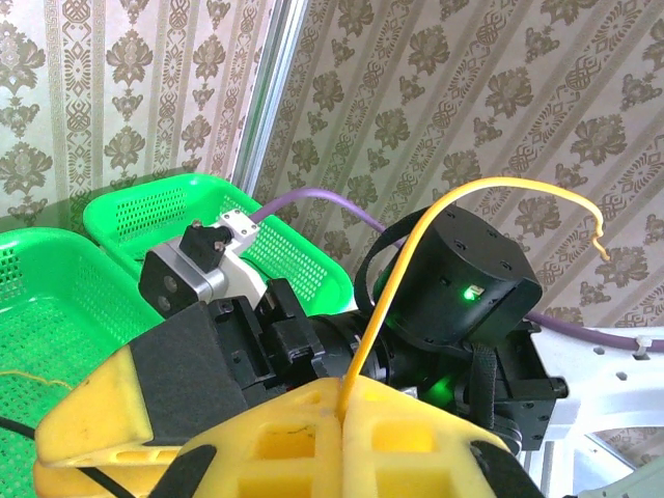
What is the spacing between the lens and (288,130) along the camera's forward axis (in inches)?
31.93

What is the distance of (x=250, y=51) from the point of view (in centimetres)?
70.8

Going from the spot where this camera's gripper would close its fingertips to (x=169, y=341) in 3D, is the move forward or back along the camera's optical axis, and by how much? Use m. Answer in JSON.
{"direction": "forward", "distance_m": 0.054}

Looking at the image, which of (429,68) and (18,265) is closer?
(18,265)

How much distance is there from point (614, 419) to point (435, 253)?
0.166 meters

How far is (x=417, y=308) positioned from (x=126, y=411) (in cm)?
13.0

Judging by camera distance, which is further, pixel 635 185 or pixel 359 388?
pixel 635 185

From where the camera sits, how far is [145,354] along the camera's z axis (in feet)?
0.462

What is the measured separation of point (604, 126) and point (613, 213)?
12.6 cm

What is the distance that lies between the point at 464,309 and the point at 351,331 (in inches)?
2.27

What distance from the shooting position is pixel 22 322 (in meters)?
0.509

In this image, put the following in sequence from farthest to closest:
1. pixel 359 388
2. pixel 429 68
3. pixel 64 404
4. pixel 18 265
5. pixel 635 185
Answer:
1. pixel 429 68
2. pixel 635 185
3. pixel 18 265
4. pixel 64 404
5. pixel 359 388

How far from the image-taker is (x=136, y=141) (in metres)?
0.619

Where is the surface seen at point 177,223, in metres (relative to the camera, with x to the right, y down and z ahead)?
(-0.290, -0.048, 0.742)

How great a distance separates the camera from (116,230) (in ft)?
2.068

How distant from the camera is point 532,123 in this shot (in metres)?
0.592

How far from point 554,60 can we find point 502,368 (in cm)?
49.9

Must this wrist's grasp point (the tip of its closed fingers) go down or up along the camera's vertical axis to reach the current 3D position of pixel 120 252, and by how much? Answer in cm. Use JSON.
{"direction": "up", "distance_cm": 3.0}

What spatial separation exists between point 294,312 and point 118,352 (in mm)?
68

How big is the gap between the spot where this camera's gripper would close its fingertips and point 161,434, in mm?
70

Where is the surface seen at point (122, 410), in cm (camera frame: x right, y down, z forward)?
(-6.7, 5.1, 12.7)

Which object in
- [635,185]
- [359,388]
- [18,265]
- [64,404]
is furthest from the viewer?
[635,185]

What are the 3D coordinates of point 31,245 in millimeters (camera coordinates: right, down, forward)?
(-382, -5, 502)

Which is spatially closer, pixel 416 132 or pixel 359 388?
pixel 359 388

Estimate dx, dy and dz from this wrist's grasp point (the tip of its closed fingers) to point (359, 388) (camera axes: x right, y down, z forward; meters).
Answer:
(0.003, -0.005, -0.010)

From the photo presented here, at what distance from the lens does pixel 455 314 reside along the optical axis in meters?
0.195

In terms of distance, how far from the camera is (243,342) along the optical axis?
171 millimetres
